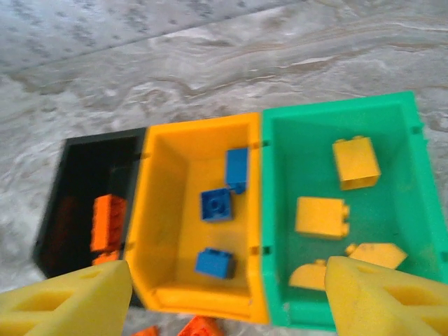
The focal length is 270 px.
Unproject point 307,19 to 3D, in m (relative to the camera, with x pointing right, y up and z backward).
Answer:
(0.113, 0.203, -0.369)

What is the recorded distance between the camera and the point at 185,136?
284 mm

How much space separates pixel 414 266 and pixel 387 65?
0.727 feet

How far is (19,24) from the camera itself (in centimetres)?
47.5

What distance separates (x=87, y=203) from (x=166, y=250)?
5.18 inches

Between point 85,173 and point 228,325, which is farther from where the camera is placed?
point 85,173

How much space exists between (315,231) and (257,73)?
0.226 meters

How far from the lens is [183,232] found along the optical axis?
0.313 meters

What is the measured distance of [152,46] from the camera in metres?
0.460

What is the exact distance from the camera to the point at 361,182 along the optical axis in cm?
25.4

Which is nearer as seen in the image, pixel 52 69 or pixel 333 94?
pixel 333 94

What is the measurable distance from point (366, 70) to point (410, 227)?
19.1 centimetres

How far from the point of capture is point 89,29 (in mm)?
469

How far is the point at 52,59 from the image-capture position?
0.547 meters

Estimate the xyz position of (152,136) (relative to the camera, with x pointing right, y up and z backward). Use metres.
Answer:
(-0.075, 0.033, -0.282)

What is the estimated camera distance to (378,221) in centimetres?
25.3

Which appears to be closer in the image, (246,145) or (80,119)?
(246,145)
